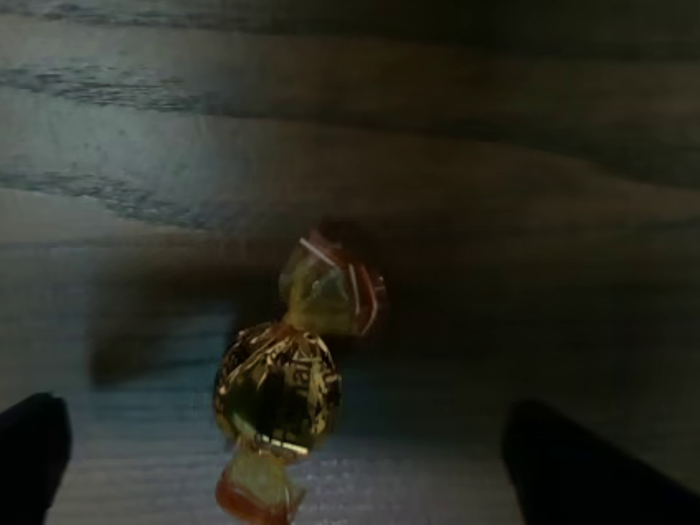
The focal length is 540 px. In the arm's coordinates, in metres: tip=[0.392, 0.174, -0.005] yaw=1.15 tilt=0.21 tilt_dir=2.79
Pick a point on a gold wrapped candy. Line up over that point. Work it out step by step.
Gold wrapped candy: pixel (283, 380)
Going straight down, the gripper lands at: (294, 399)
Gap right in the picture ≈ -0.002 m
Gap up in the picture ≈ 0.008 m
Picture right, in the arm's axes = (cos(yaw), sin(yaw)) = (cos(1.15), sin(1.15)) = (0.408, 0.913)
Picture up, in the arm's axes = (-sin(yaw), cos(yaw)) = (-0.913, 0.408)
Move = gap right × picture right + gap up × picture up = -0.002 × (0.408, 0.913) + 0.008 × (-0.913, 0.408) = (-0.008, 0.001) m
Goal = tip + move = (0.392, 0.174) + (-0.008, 0.001) = (0.384, 0.175) m
Distance to move = √((-0.008)² + 0.001²) = 0.008 m
Lined up to begin with (within 0.02 m)? 0.008 < 0.02, so yes
